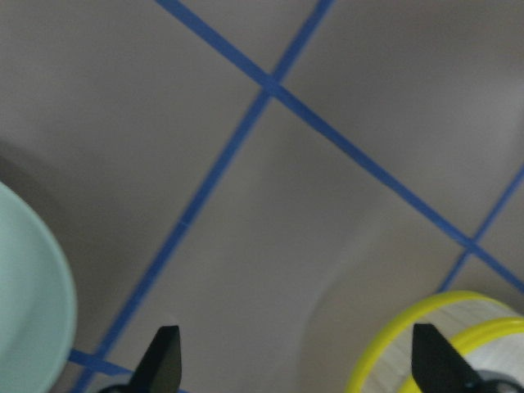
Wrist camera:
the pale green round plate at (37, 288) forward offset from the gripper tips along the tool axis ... 85 mm.
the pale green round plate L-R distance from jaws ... Left by 160 mm.
